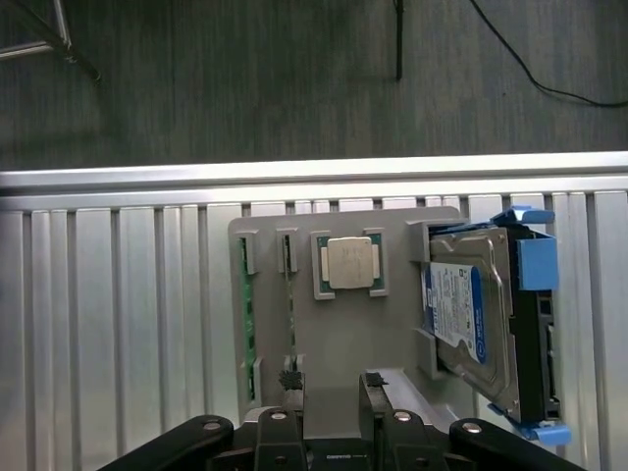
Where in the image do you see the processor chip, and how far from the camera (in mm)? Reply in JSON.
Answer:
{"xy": [349, 264], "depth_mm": 329}

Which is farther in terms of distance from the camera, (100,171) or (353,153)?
(353,153)

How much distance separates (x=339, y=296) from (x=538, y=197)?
20.7 cm

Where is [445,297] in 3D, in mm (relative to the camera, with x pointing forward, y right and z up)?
(281, 97, -42)

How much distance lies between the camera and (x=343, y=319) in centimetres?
34.0

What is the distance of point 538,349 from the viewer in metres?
0.197

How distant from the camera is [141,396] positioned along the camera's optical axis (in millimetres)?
342

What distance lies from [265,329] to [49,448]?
0.220 meters

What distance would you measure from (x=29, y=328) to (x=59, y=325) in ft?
0.086

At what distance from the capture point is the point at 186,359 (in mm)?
344

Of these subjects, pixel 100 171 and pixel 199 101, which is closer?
pixel 100 171

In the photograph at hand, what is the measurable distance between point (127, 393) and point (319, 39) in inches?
46.22

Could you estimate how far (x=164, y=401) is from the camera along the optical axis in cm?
34.2

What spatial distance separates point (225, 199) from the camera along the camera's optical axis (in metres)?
0.350

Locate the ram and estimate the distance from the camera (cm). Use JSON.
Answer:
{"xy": [289, 314], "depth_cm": 33.8}

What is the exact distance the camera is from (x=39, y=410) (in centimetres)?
34.0

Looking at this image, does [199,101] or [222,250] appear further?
[199,101]

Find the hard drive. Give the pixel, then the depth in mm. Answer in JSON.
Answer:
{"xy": [461, 314], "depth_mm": 255}

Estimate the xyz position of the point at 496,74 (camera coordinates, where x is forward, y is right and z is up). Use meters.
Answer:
(1.225, 0.585, 0.531)

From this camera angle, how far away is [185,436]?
0.295ft
